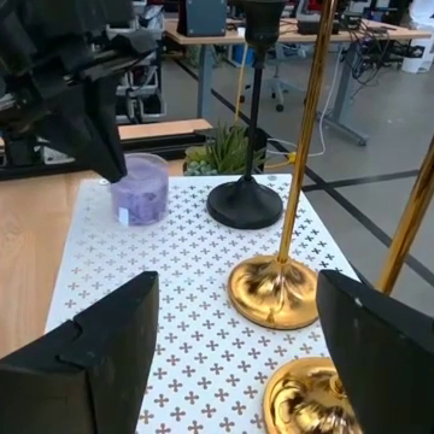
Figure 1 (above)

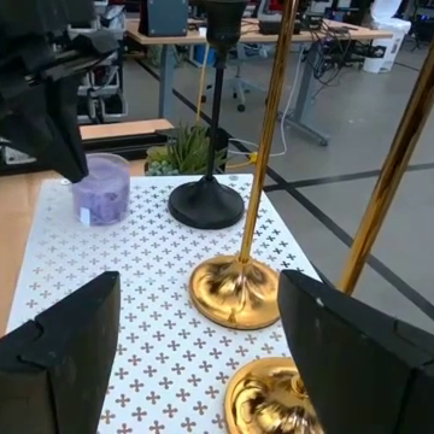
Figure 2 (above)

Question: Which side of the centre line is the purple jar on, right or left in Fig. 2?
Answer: left

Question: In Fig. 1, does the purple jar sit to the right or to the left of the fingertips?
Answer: left

